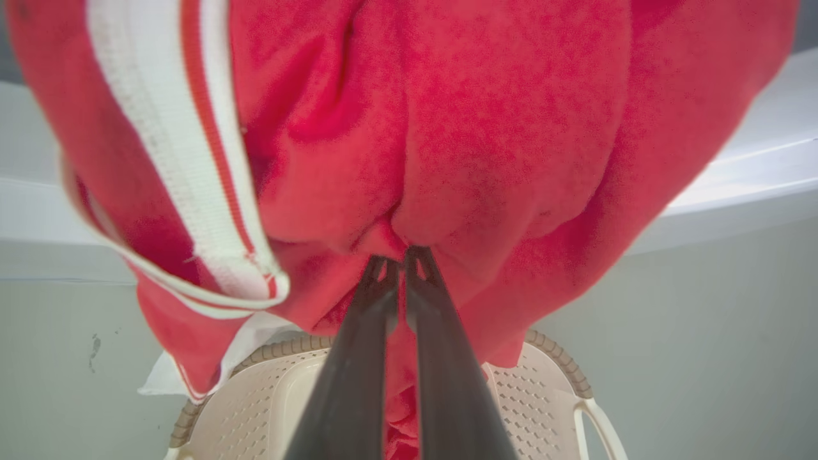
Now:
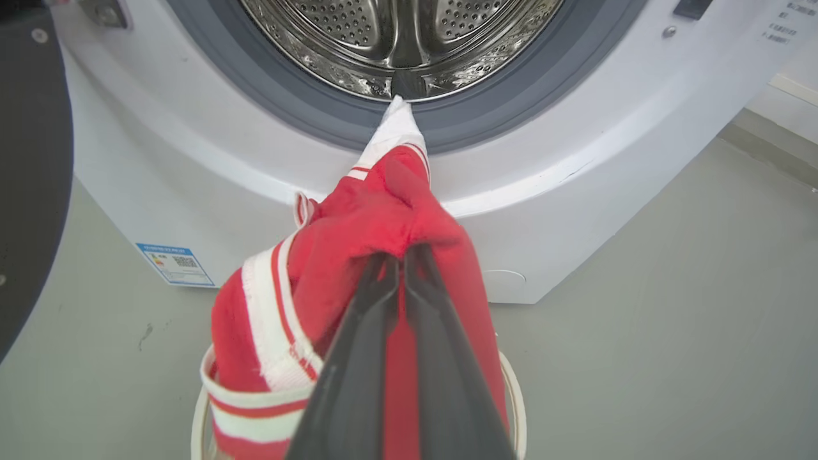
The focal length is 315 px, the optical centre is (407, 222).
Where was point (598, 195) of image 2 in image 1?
out of view
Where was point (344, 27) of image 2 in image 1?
out of view
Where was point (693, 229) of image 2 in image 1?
out of view
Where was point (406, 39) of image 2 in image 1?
out of view
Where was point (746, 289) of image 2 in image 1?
out of view
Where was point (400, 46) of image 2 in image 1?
out of view
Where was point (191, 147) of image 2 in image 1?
out of view
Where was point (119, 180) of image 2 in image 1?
out of view
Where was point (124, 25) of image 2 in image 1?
out of view
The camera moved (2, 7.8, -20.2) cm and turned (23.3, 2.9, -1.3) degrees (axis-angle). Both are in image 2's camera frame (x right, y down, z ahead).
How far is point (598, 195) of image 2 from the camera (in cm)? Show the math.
Match in image 1: out of view, so can't triangulate
Estimated depth ≈ 33.3 cm
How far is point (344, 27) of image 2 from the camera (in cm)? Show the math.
Match in image 1: out of view, so can't triangulate
Estimated depth ≈ 58.0 cm
